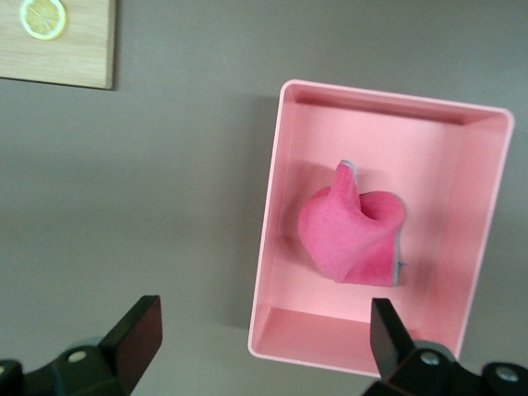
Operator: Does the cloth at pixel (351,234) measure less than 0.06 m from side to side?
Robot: no
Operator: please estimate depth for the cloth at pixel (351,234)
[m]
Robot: 0.427 m
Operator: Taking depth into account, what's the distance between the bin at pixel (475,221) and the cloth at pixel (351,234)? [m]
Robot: 0.144 m
